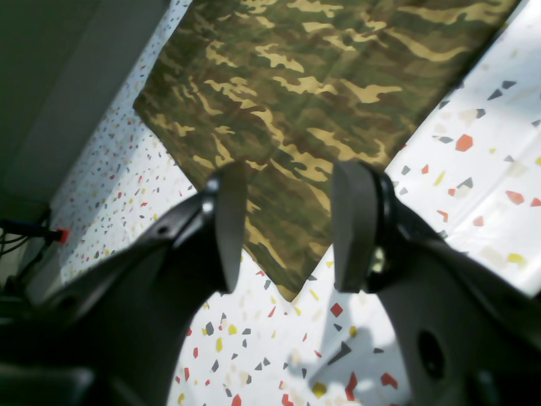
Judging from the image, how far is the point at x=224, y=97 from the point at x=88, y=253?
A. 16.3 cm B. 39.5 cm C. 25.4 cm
B
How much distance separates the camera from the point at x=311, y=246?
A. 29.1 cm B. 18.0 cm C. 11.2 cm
A
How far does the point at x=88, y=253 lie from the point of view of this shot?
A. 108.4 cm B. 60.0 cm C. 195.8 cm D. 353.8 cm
B
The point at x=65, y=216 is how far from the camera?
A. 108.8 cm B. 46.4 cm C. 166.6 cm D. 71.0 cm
D
